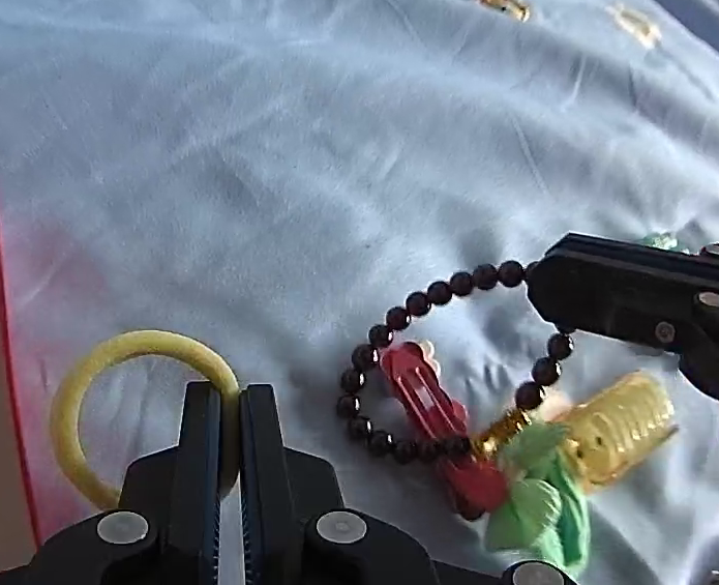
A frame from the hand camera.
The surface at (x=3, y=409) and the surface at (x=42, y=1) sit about eighteen centimetres from each other.
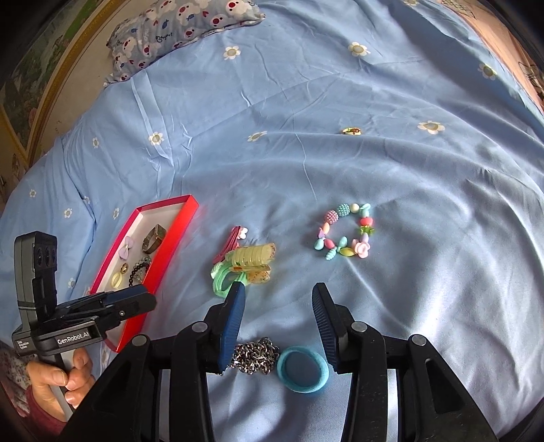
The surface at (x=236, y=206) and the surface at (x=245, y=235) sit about six centimetres from each other.
